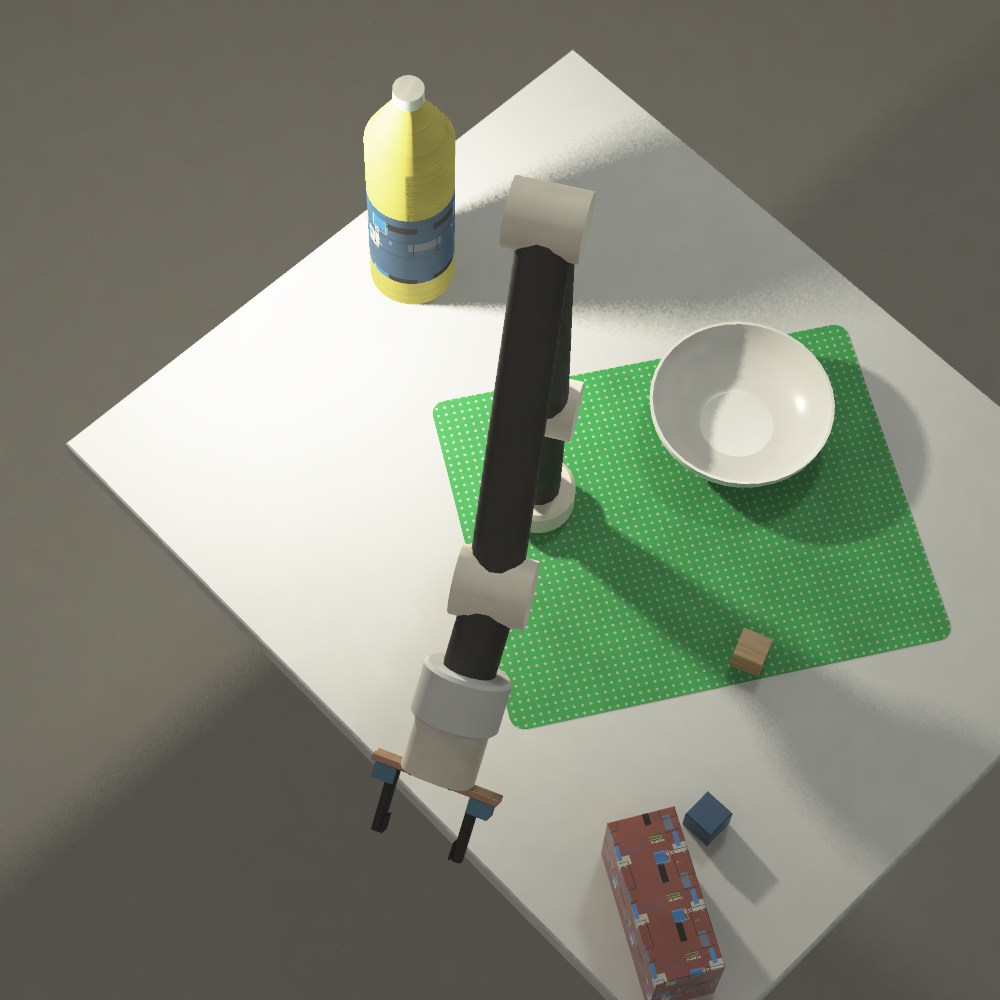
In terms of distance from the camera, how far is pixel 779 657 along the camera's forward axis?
2199 millimetres

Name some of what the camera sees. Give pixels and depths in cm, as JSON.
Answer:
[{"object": "bowl", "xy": [741, 404], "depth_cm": 231.8}, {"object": "block", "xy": [751, 652], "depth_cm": 216.9}]

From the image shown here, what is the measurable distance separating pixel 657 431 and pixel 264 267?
1.28 metres

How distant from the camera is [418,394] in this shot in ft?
7.61

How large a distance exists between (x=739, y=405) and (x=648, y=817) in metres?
0.49

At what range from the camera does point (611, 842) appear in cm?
202.9

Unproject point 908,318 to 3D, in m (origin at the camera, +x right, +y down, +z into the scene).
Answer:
(0.607, -0.270, 3.384)

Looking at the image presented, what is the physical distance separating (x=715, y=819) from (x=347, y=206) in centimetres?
160.4

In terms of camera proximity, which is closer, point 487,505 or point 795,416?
point 487,505

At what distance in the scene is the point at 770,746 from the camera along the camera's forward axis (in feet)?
7.08

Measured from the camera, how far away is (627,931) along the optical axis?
205.5 centimetres

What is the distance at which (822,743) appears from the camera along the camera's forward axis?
2.16 m

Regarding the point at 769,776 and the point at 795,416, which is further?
the point at 795,416

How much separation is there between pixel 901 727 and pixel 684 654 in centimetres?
21.7

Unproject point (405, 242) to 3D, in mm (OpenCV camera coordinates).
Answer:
(-94, -256, 2263)

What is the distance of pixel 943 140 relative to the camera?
11.577ft

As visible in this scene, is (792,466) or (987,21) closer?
(792,466)

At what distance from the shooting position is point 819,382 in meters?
2.29
